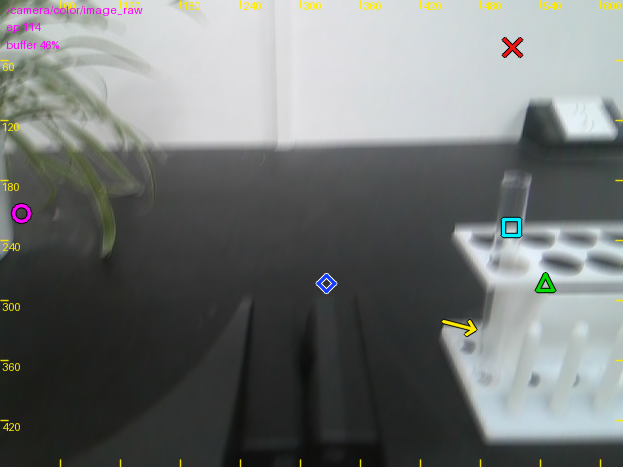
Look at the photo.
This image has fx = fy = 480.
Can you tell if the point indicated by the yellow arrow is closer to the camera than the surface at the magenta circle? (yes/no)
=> Yes.
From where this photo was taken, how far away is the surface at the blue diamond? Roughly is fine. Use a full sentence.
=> Measured from the camera, the surface at the blue diamond is 45 cm away.
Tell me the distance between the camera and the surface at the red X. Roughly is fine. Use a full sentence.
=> The camera sees the surface at the red X at a depth of 82 cm.
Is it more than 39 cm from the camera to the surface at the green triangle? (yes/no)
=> No.
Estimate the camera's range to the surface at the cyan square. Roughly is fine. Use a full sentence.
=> The surface at the cyan square has a depth from the camera of 29 cm.
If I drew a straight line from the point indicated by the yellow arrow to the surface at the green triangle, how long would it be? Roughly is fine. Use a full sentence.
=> The distance of the point indicated by the yellow arrow from the surface at the green triangle is about 11 cm.
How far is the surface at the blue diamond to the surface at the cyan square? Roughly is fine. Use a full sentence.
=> distance from the surface at the blue diamond to the surface at the cyan square is roughly 20 cm
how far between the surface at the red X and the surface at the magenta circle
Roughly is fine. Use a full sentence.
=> The direct distance between the surface at the red X and the surface at the magenta circle works out to 78 cm.
